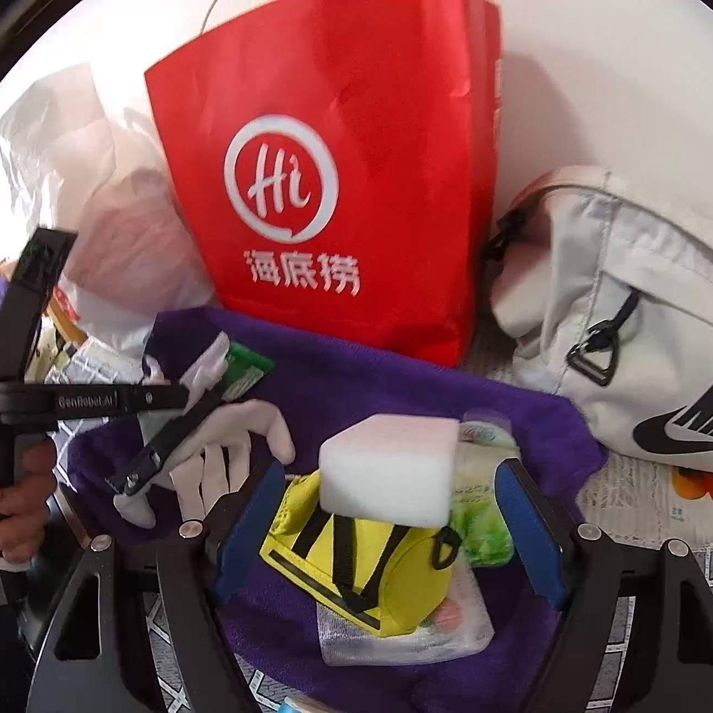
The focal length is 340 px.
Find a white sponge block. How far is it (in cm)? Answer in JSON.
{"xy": [389, 472], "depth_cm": 11.4}
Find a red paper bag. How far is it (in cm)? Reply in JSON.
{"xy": [329, 181], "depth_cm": 16.2}
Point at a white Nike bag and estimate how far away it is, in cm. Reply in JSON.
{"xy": [658, 340], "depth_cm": 14.8}
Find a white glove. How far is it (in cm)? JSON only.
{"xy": [230, 456], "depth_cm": 19.7}
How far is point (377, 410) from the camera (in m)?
0.24
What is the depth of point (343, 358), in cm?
24.5
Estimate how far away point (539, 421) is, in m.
0.20
